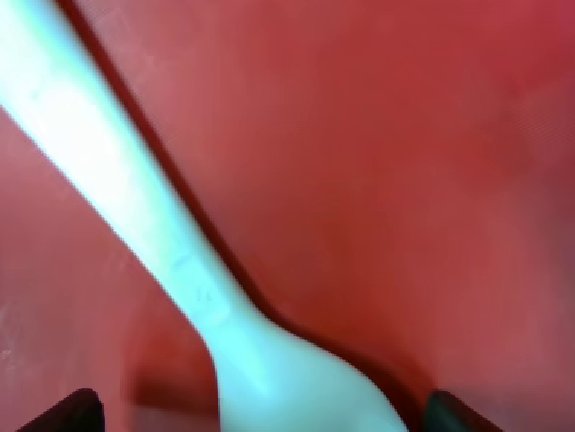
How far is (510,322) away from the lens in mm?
92

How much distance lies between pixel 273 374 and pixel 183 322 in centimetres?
2.0

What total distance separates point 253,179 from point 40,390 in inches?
2.55

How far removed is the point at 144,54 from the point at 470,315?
7.6 cm

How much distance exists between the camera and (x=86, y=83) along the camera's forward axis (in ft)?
0.282

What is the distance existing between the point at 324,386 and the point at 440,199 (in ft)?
0.131

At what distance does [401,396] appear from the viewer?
9.5 centimetres

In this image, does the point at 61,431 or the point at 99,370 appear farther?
the point at 99,370

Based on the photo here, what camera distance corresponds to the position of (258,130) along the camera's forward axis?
8.9cm

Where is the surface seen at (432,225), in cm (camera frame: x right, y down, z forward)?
(2.6, 0.2, 9.0)

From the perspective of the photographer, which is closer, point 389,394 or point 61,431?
point 61,431

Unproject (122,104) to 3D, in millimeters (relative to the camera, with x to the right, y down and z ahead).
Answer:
(-30, -20, 90)

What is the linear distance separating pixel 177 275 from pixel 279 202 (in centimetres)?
2.3

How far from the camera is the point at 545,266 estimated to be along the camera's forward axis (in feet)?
0.294

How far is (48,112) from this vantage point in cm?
8.7

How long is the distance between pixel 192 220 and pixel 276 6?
0.132 feet

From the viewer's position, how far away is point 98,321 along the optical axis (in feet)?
0.321

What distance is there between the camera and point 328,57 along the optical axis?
0.284 ft

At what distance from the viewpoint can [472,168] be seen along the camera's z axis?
0.088m

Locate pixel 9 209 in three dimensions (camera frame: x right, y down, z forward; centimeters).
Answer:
(-5.5, -0.1, 9.5)
